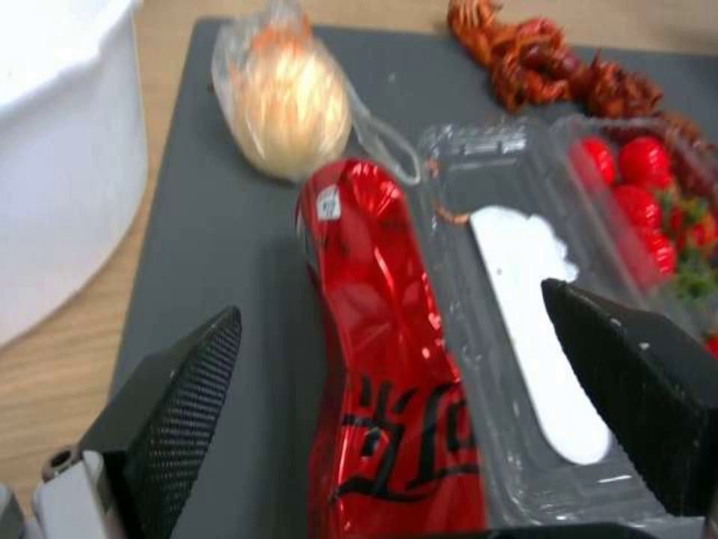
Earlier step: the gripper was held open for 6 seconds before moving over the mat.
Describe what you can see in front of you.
A dark grey mat lies on a light wooden surface, with a shiny red packet bearing black characters in the middle. Behind the packet is a round, pale item in clear plastic wrap, and to the right are a clear plastic tray with a flat white object in it, some red strawberry-like items and a reddish-brown clump. Part of a white container shows on the left, and your black gripper fingers reach in from both sides.
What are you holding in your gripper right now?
Nothing, the gripper is open.
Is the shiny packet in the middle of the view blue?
No, it is red.
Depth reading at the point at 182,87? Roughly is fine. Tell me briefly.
It's about 12 inches away.
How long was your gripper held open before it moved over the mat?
6 seconds
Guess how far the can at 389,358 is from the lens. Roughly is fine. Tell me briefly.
6 inches from the camera.
